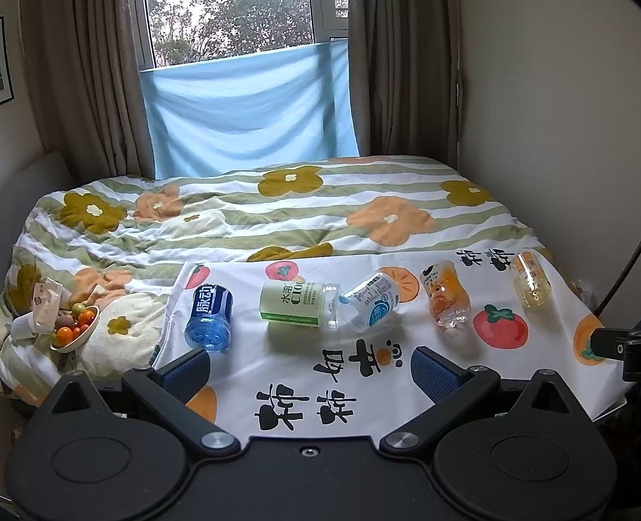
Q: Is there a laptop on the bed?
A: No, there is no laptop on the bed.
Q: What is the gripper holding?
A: The gripper isn't holding anything.
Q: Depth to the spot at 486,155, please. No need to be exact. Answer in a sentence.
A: The z-distance from the camera to the spot at 486,155 is 125cm.
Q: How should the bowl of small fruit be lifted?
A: Keep it level so nothing spills.
